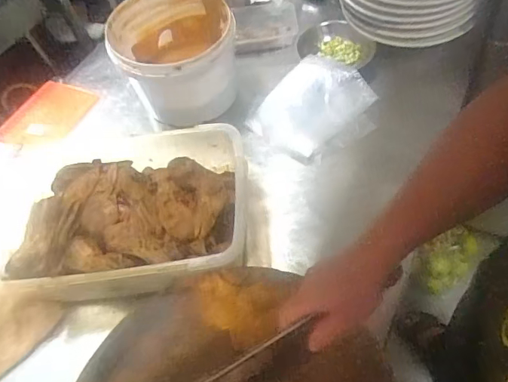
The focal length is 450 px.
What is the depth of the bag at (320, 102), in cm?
90.3
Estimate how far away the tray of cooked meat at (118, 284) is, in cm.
71.7
